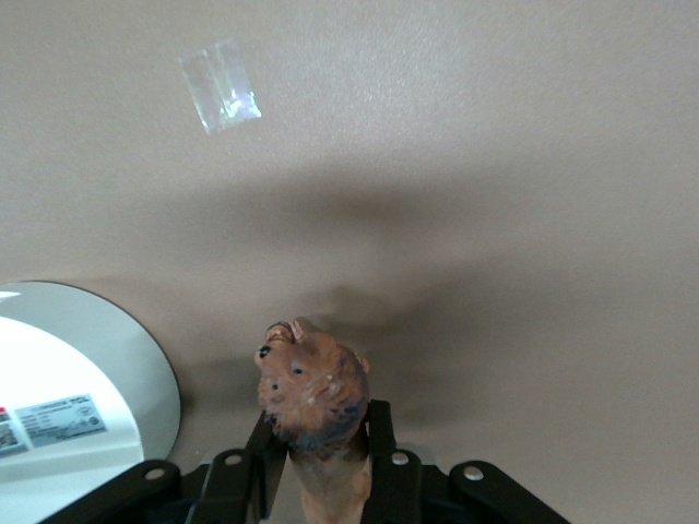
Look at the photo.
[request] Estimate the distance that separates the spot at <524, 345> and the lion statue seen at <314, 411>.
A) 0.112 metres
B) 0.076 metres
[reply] A) 0.112 metres
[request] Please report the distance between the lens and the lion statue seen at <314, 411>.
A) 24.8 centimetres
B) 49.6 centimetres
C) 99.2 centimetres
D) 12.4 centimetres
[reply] D) 12.4 centimetres
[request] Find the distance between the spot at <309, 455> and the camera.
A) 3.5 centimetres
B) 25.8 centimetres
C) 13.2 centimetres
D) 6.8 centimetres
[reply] C) 13.2 centimetres
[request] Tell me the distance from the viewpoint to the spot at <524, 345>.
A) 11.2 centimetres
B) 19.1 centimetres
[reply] B) 19.1 centimetres
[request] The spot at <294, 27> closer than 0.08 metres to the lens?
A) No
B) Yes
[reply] A) No
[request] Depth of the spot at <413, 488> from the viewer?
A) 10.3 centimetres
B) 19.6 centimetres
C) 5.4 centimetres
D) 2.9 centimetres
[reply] A) 10.3 centimetres
